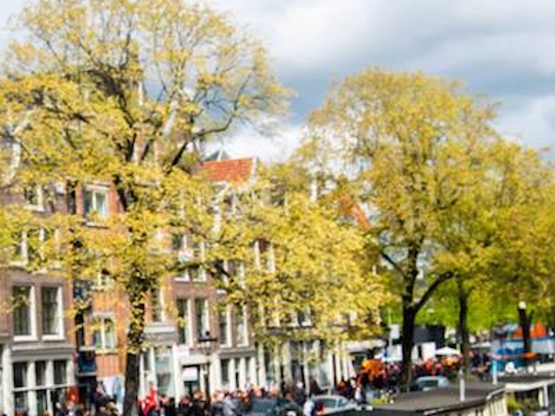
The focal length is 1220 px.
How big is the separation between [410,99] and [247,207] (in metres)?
19.4

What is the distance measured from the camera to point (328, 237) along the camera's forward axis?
114ft

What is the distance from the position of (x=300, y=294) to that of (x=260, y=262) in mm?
1397

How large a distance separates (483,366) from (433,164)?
22.4m

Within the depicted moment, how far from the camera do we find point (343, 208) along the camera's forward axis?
167ft

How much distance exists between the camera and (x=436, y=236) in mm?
51563

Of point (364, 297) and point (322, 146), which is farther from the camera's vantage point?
point (322, 146)

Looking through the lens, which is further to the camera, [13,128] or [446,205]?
[446,205]

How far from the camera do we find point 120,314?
4404 centimetres

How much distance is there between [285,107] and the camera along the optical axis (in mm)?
34950

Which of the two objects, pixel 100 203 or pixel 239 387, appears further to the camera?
pixel 239 387

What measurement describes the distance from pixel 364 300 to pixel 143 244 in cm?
733

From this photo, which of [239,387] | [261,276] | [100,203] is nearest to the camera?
[261,276]

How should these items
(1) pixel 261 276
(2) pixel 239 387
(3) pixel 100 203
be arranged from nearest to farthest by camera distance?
1. (1) pixel 261 276
2. (3) pixel 100 203
3. (2) pixel 239 387

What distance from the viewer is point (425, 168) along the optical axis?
51.0m

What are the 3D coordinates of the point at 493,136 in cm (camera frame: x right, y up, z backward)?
(879, 290, -5244)

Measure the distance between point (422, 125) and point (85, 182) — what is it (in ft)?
71.4

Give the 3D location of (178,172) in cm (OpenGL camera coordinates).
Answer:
(-257, 92, -3179)

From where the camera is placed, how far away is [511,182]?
52708 millimetres

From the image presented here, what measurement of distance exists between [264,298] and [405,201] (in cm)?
1817

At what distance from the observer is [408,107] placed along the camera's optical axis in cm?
5085

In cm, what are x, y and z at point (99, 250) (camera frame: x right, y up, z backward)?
(-455, -107, -3109)

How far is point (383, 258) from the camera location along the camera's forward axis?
2076 inches
